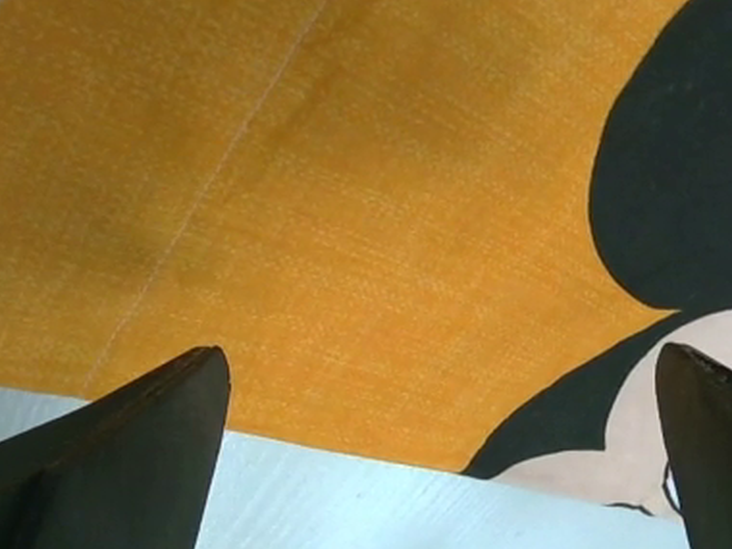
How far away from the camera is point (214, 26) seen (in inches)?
5.36

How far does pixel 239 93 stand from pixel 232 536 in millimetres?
148

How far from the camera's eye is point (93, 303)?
167mm

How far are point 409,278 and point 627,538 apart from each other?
21.3 cm

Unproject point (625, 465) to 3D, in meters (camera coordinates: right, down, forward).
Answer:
(0.100, 0.074, 0.284)

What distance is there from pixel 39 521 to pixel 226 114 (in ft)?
0.282

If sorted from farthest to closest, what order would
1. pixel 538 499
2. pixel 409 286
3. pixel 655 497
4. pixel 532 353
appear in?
pixel 655 497 → pixel 538 499 → pixel 532 353 → pixel 409 286

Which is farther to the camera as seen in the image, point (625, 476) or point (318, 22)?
point (625, 476)

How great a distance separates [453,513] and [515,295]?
103mm

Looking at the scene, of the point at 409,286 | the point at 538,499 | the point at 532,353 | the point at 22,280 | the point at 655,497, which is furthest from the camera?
the point at 655,497

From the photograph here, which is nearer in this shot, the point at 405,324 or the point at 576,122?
the point at 576,122

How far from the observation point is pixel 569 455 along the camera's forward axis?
0.880 feet

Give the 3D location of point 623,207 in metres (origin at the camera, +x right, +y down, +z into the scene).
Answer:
(0.068, -0.018, 0.195)

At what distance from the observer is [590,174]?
7.25 inches

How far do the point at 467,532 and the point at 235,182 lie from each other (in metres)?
0.182

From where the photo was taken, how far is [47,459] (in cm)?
9.2

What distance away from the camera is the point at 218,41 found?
13.8 cm

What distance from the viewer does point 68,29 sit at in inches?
5.13

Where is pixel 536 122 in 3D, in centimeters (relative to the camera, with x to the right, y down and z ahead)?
(3.9, -3.5, 17.0)

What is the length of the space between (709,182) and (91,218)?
0.512 ft

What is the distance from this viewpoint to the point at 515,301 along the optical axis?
0.206 m

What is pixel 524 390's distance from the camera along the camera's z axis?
23.4cm

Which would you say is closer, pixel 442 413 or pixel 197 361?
pixel 197 361
